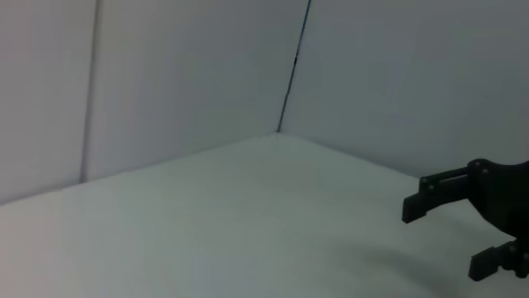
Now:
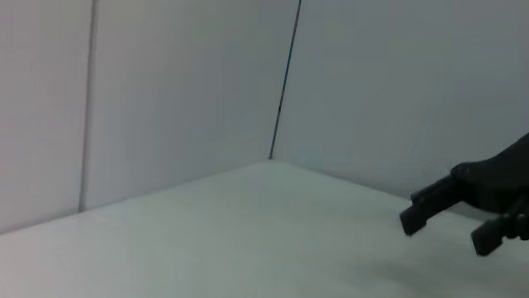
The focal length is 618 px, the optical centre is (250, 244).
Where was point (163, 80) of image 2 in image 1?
[170, 47]
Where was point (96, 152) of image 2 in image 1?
[98, 121]
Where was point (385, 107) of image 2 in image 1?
[400, 81]
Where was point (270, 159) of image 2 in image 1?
[278, 131]
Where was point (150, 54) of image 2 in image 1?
[157, 18]
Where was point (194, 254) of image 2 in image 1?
[199, 233]
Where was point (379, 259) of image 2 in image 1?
[390, 243]
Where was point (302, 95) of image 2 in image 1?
[315, 65]
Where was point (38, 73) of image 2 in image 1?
[38, 36]
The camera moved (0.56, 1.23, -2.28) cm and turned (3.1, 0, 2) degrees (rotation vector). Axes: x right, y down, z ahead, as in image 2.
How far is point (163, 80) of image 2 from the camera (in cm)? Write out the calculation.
Same point in image 1: (170, 47)
Lens distortion: small
Without the rotation = (170, 47) rotated by (-3.1, 0, -2) degrees = (165, 86)
Parallax in y = 86 - 80 = 6 px, too small to triangulate
Depth by eye ≈ 64.3 cm
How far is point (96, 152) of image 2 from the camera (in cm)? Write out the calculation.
Same point in image 1: (98, 121)
Lens distortion: small
Without the rotation = (98, 121) rotated by (-3.1, 0, -2) degrees = (96, 161)
Parallax in y = 161 - 152 = 9 px, too small to triangulate
Depth by eye ≈ 59.6 cm
